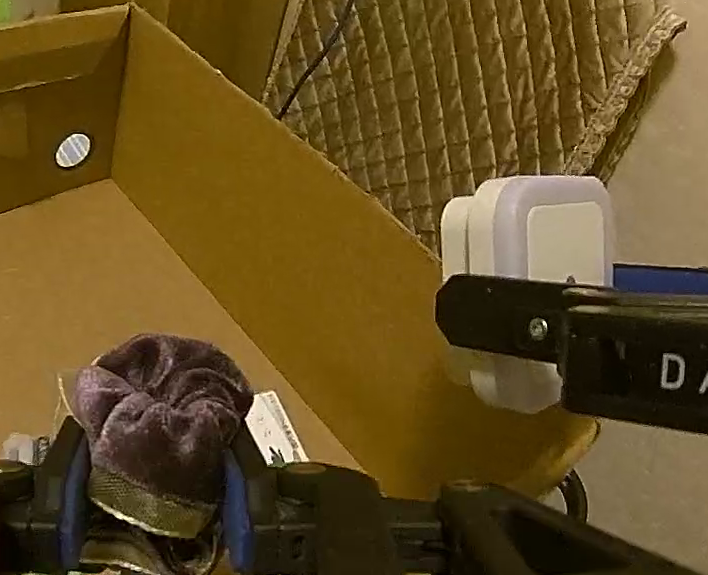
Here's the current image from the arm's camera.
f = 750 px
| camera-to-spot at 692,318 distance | 0.120 metres |
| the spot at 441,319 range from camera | 0.202 metres |
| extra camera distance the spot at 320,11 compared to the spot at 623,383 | 0.726 metres |
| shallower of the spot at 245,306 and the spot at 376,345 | the spot at 376,345 |
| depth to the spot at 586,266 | 0.217 metres |
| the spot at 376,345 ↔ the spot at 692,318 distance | 0.235 metres |
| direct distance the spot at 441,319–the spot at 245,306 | 0.233 metres |
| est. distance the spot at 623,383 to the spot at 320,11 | 0.808 metres |
